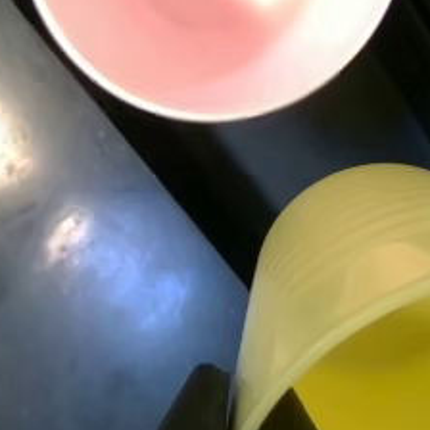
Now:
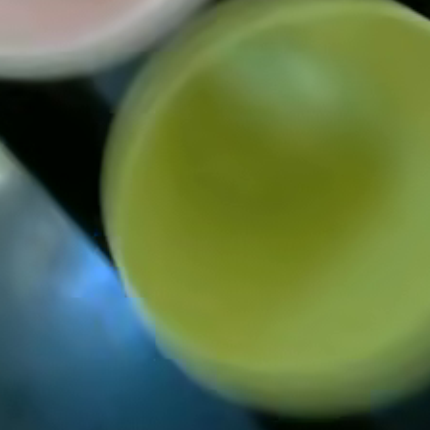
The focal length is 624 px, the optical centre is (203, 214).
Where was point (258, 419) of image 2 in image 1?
hidden
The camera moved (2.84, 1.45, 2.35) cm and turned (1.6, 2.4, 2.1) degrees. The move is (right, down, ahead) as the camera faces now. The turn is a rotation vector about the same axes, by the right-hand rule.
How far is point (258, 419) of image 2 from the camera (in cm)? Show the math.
Match in image 1: hidden, so can't triangulate
Depth by eye ≈ 23.7 cm
